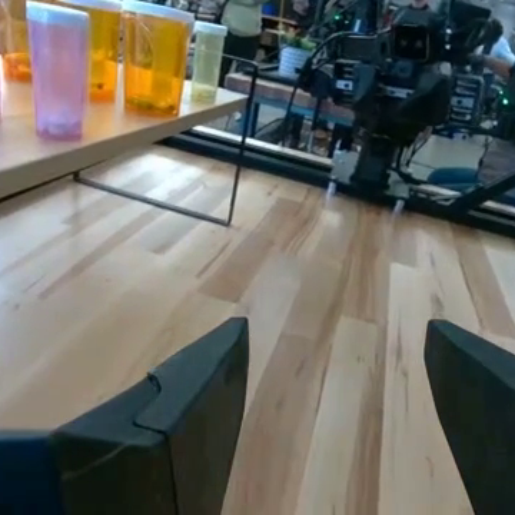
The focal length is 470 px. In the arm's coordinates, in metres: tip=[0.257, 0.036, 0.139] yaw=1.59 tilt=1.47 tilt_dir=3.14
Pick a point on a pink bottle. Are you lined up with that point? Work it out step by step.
Pink bottle: pixel (57, 23)
Where the gripper would land, going straight down: below the picture
Offset right in the picture ~ -0.137 m
Offset up in the picture ~ 0.154 m
Picture right, in the arm's axes = (cos(yaw), sin(yaw)) = (cos(1.59), sin(1.59)) = (-0.019, 1.000)
Picture up, in the arm's axes = (-sin(yaw), cos(yaw)) = (-1.000, -0.019)
Move = offset right * picture right + offset up * picture up = -0.137 * (-0.019, 1.000) + 0.154 * (-1.000, -0.019) = (-0.151, -0.140) m
Target = tip + move = (0.257, 0.036) + (-0.151, -0.140) = (0.106, -0.104) m
Distance to move = sqrt((-0.151)**2 + (-0.140)**2) = 0.206 m
Lined up (within 0.02 m)? 0.206 >= 0.02, so no
